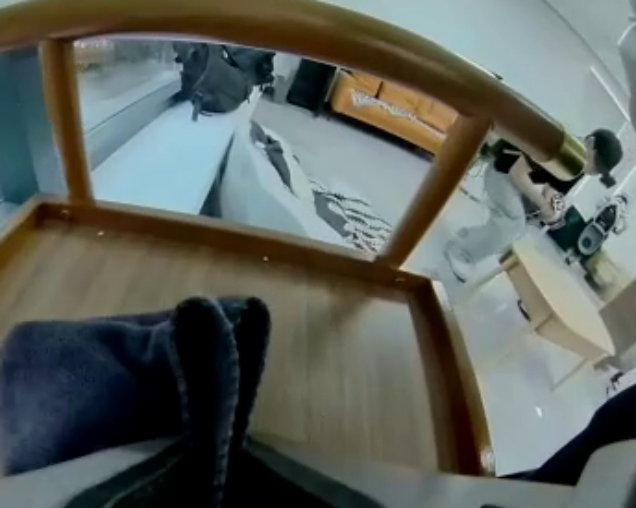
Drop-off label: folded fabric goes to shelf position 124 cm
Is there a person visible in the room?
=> Yes, there is a person on the right side of the view.
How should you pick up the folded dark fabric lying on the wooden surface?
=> Pinch it gently by its raised folded edge and lift slowly so it doesn't unfold.
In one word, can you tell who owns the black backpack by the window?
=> Unknown.
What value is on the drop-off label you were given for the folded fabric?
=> 124 cm.
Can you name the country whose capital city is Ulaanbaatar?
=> Ulaanbaatar is the capital of Mongolia.
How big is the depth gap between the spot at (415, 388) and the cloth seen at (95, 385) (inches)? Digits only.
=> 3.2
